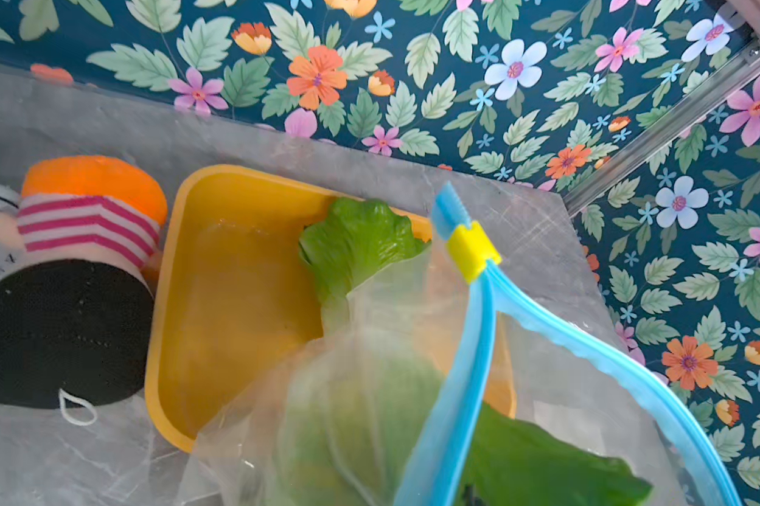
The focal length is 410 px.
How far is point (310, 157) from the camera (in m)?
0.535
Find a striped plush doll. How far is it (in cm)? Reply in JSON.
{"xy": [52, 336], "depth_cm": 25.1}
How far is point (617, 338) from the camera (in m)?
0.741
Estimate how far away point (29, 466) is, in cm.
28.5
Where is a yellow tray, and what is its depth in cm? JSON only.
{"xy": [238, 311], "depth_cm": 40.4}
